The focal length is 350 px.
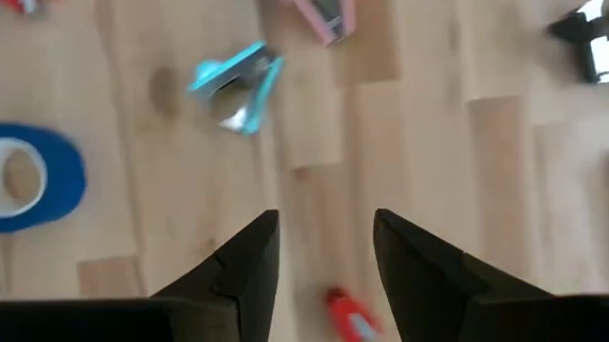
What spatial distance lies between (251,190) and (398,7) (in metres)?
0.153

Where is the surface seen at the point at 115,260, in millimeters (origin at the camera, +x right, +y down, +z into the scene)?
(-120, 57, 215)

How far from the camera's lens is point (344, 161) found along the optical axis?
224 millimetres

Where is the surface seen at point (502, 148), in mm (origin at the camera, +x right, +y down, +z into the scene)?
(132, -15, 231)

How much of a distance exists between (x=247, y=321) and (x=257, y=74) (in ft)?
0.552

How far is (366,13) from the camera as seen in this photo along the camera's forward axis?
22.2 cm

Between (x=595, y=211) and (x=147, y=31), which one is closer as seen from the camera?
(x=147, y=31)

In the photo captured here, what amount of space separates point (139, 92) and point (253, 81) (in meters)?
0.074

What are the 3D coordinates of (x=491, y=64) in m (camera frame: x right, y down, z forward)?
(0.125, -0.071, 0.229)

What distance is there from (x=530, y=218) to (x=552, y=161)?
41 millimetres

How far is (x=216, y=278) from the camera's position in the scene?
64 millimetres

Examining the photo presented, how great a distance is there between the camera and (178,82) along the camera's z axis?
215 millimetres

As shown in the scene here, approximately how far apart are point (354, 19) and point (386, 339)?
0.211 metres

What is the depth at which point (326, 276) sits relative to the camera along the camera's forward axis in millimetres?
225

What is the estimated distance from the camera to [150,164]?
0.215 metres

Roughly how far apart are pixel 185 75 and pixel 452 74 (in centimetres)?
17.4

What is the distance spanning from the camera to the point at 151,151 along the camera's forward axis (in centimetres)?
21.5

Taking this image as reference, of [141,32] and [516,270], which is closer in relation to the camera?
[141,32]

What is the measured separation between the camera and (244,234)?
0.086 metres

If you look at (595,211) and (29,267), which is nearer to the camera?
(29,267)

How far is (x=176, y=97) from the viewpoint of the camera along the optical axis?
21.6 cm
